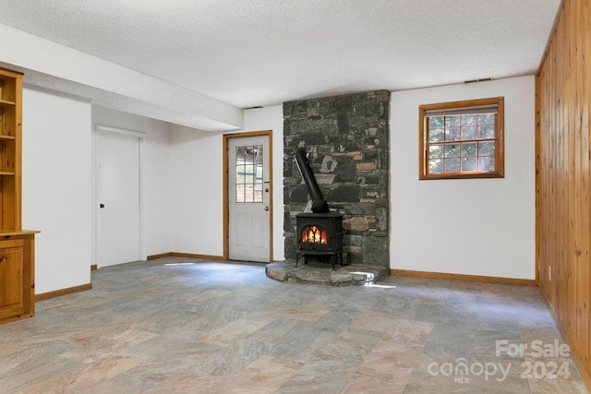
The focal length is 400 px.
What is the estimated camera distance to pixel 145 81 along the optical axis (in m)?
4.84

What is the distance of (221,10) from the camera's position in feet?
10.5

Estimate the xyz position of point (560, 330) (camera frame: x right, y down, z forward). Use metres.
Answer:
(2.07, 1.04, 3.10)

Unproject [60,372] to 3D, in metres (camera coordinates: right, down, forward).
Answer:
(-1.46, 1.09, 2.47)

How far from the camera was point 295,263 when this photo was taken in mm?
5906

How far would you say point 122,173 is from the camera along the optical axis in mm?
6641

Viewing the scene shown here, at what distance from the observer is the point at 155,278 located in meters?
5.43

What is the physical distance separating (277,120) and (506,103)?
10.8 ft

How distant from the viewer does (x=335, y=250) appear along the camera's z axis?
5.42m

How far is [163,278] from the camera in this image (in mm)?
5434

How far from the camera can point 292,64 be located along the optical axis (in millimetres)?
4516

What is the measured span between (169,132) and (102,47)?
354cm

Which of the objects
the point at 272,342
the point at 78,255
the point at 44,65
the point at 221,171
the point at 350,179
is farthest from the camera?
the point at 221,171

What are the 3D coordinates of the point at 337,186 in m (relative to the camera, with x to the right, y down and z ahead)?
(0.62, -0.15, 5.88)

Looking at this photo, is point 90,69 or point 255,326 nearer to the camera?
point 255,326

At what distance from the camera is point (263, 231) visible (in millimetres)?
6660

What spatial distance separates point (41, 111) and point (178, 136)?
10.5ft

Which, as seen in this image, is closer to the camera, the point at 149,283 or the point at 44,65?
the point at 44,65

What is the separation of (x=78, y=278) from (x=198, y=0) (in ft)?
11.3

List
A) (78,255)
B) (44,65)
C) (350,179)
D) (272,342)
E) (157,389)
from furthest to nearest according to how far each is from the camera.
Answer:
(350,179), (78,255), (44,65), (272,342), (157,389)

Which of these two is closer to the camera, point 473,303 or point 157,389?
point 157,389

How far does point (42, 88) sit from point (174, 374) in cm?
355

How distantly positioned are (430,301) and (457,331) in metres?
0.95
